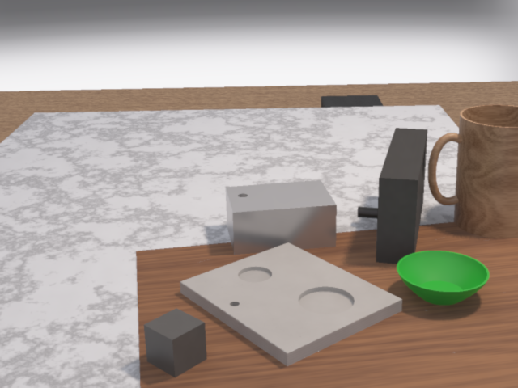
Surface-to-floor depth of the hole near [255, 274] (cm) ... 0.4
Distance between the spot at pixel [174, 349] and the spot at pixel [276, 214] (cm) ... 25.3
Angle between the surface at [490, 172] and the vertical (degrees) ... 1
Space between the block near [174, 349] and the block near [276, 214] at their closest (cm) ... 18.4
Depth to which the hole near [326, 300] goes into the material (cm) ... 0.5
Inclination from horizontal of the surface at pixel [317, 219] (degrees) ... 90
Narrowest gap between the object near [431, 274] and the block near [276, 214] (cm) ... 10.4
